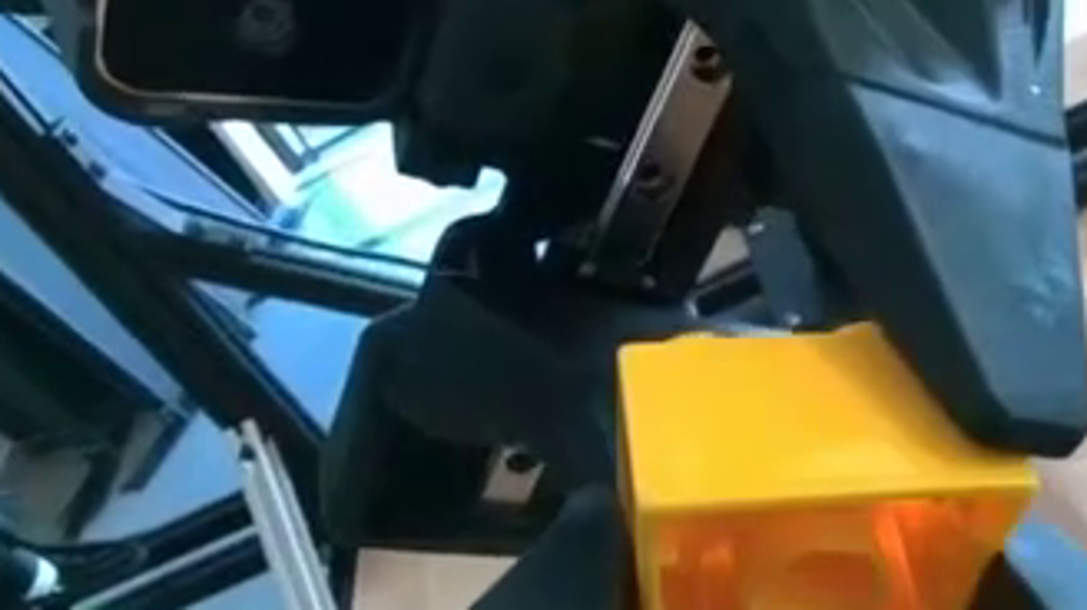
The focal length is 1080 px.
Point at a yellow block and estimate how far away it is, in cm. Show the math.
Position in the image: (826, 515)
Edges: (633, 534), (1023, 508)
Size in pixels = √((1023 - 633)² + (534 - 508)²) = 391 px
Actual size ≈ 3.2 cm
Depth = focal length · actual size / size in pixels = 1080 · 3.2 / 391 = 8.8 cm
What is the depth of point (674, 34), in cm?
15.9
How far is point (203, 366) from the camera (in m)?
0.601
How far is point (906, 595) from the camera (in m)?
0.093
